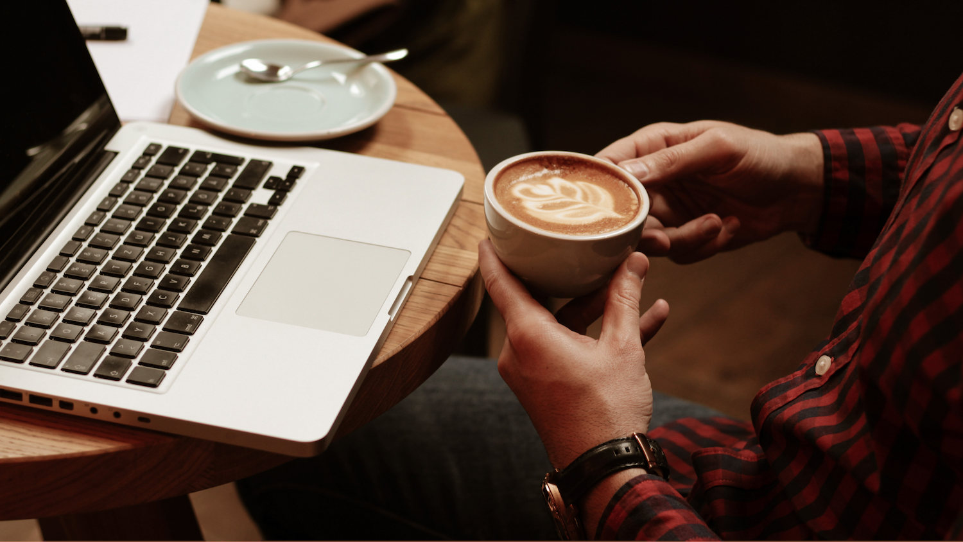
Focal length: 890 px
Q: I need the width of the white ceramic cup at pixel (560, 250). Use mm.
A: 83
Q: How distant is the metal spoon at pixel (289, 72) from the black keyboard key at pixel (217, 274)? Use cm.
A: 24
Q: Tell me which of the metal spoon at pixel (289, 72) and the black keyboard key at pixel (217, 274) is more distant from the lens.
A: metal spoon
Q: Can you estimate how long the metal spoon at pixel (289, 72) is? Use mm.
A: 128
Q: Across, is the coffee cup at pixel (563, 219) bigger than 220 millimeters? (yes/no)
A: No
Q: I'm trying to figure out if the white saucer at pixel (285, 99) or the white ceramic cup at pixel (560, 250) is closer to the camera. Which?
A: white ceramic cup
